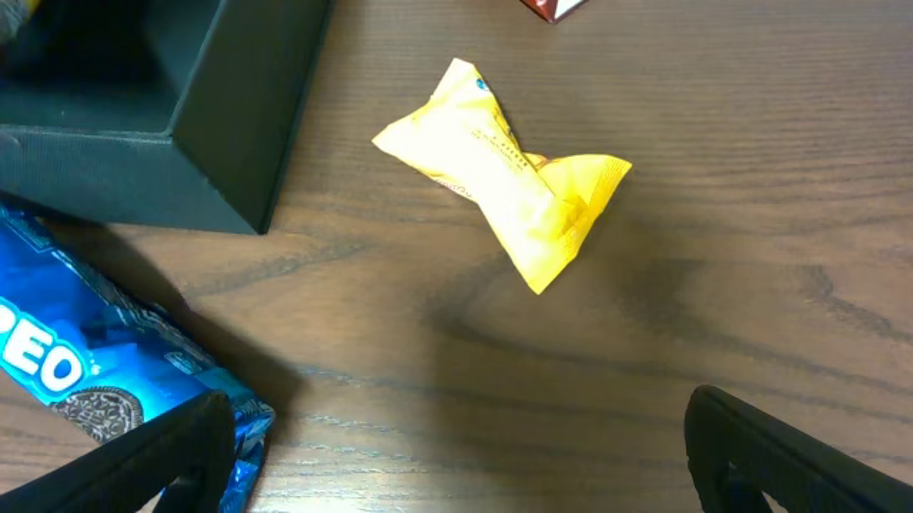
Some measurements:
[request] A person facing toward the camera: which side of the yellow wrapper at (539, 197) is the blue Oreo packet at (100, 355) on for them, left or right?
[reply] right
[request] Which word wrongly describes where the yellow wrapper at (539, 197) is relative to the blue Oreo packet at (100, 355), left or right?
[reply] left
